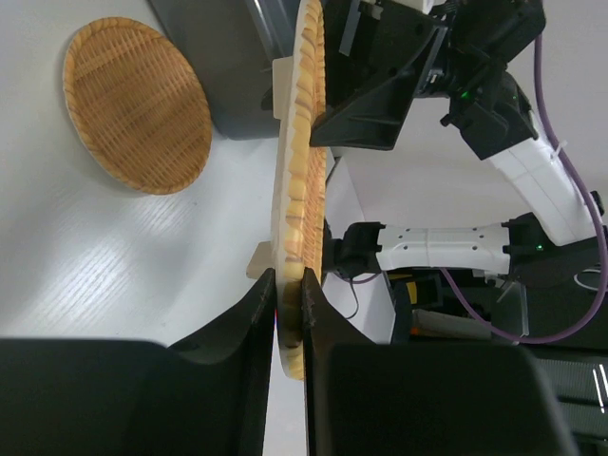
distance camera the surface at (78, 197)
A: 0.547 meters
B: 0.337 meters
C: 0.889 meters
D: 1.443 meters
B
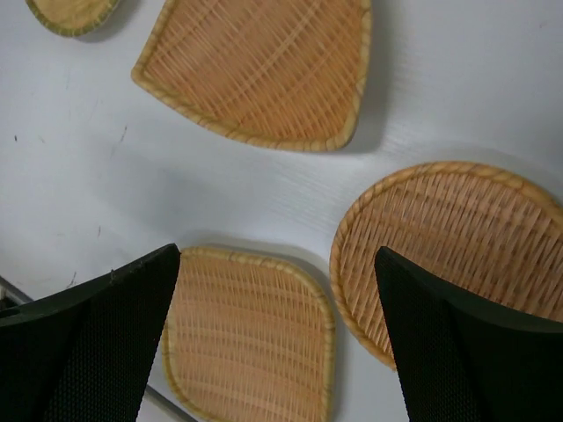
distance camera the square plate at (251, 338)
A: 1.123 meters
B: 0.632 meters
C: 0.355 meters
C
